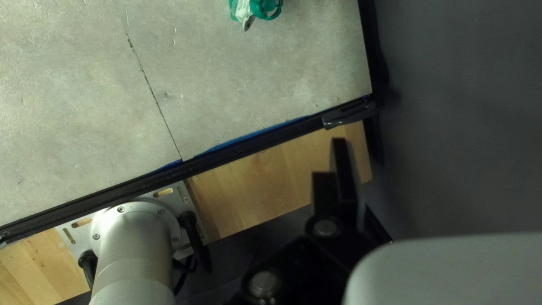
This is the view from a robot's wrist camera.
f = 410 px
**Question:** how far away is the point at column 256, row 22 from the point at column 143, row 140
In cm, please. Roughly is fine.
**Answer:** 22 cm

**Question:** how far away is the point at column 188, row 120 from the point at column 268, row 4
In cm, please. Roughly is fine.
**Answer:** 24 cm

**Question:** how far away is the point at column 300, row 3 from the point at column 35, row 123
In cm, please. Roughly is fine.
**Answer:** 37 cm

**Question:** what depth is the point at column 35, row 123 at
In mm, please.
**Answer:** 534 mm

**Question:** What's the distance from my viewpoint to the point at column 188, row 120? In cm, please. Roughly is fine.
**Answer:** 58 cm

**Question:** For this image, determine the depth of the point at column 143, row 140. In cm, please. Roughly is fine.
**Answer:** 58 cm

